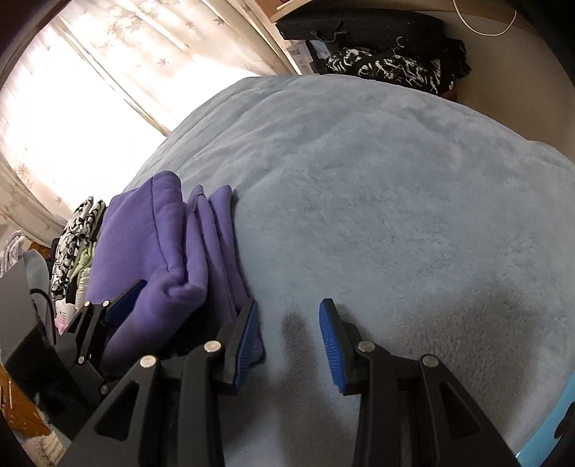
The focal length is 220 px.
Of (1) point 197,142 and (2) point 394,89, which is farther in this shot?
(1) point 197,142

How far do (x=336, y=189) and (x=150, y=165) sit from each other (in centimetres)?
98.5

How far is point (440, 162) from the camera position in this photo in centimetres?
15.2

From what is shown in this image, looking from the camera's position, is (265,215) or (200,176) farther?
(200,176)

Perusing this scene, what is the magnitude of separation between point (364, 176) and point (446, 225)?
92 millimetres

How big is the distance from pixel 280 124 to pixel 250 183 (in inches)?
5.80

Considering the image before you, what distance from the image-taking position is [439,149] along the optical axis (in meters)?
0.162

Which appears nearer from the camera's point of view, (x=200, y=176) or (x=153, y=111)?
(x=200, y=176)

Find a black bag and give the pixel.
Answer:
(359, 26)

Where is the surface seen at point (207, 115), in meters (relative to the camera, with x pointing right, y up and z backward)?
(-0.314, 0.509, -0.700)

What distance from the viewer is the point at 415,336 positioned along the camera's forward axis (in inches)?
3.77

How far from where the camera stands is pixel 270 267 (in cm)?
18.5

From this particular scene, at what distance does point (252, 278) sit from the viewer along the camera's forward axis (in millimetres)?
190

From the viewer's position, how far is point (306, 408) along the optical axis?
106 millimetres

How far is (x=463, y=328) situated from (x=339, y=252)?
0.100 metres

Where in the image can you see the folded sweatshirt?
[173,233]

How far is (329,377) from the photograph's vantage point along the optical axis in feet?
0.362

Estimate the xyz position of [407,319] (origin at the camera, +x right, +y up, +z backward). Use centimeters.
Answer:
(6.5, -4.0, -10.4)

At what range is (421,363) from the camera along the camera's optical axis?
0.206 ft
